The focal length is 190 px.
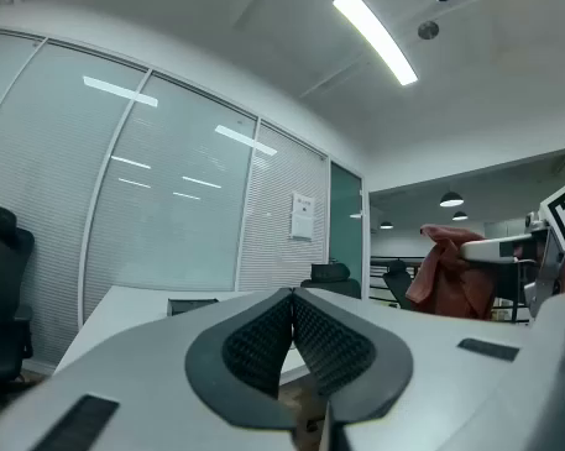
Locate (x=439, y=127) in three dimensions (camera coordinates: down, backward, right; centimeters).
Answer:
(-139.0, -202.4, 235.7)

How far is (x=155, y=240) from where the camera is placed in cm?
114.5

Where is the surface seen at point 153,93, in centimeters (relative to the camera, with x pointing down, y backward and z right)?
(-100.3, -108.2, -103.4)

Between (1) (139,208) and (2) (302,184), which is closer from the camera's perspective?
(1) (139,208)

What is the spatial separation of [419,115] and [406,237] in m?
2.74

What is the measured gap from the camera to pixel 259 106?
1692 millimetres

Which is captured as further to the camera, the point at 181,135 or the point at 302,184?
the point at 302,184

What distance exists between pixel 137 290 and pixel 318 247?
173.7 centimetres

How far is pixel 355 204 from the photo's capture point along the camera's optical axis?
8.985 feet

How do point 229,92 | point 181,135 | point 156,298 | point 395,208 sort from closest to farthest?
point 156,298 → point 181,135 → point 229,92 → point 395,208

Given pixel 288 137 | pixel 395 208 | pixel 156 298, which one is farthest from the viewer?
pixel 395 208

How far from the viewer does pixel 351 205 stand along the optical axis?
266.7 cm

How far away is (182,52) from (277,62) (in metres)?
1.24

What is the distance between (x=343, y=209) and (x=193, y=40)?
271.0 centimetres

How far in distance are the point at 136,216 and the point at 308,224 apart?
1.58 metres

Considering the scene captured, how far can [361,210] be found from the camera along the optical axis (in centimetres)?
284.2

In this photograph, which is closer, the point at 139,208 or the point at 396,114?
the point at 139,208

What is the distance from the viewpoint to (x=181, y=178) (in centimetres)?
125.9

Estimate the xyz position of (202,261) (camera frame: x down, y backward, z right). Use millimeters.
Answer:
(277, -1347, -598)

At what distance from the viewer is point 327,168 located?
2.32m

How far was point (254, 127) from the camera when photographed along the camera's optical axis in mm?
1669

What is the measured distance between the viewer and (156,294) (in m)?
1.04

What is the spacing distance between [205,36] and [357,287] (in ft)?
9.42
